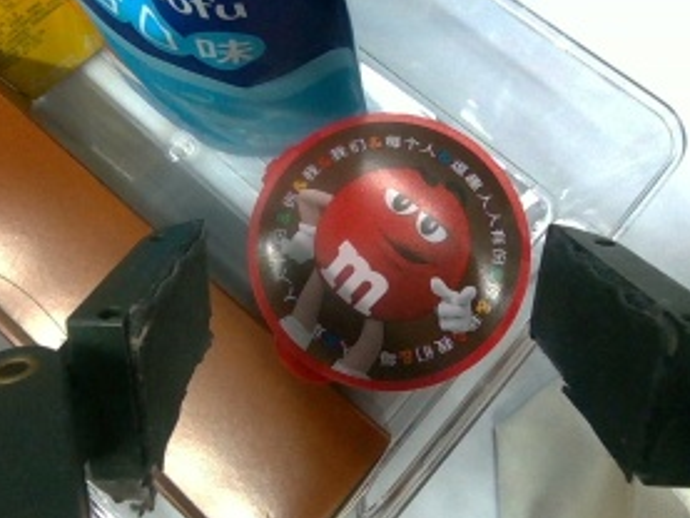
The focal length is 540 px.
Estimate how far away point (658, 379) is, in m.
0.068
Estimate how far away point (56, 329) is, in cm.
14.1
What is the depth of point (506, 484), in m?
0.179
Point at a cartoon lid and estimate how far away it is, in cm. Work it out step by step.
Position in the image: (389, 240)
Endpoints: (389, 115), (389, 389)
Size in the image = 389 − 115 = 274 px
Physical size ≈ 5.4 cm
Depth = focal length × physical size / size in the image = 540 × 5.4 / 274 = 10.6 cm
